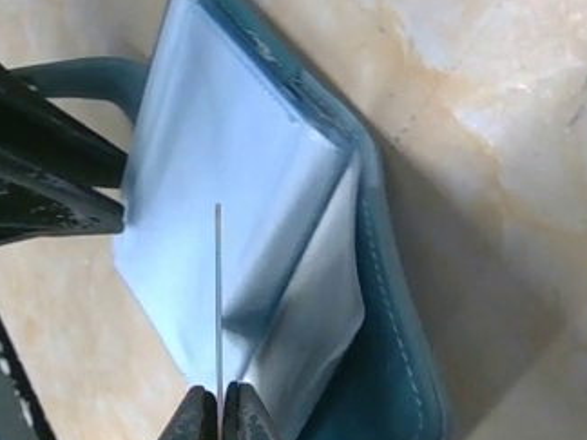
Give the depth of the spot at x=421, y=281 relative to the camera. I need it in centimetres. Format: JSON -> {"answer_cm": 16.6}
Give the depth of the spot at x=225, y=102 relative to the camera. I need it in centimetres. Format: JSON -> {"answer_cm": 19.7}
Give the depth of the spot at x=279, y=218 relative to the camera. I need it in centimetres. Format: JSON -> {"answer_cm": 18.3}
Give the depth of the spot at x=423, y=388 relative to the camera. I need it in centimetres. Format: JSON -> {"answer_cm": 16.2}
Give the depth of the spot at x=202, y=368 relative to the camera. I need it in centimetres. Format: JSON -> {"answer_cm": 21.5}
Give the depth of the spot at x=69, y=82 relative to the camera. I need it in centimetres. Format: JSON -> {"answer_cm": 26.1}
